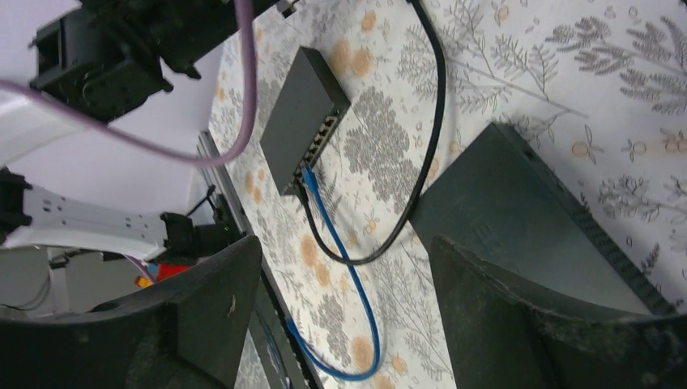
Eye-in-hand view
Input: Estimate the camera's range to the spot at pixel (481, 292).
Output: Approximately 9.2 cm
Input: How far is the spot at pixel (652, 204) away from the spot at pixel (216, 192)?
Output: Approximately 72.1 cm
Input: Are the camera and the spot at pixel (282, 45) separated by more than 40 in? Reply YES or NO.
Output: NO
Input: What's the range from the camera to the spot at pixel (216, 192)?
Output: Approximately 75.2 cm
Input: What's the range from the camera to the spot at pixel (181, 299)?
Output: Approximately 8.0 cm
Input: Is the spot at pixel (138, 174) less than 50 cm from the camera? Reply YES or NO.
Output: NO
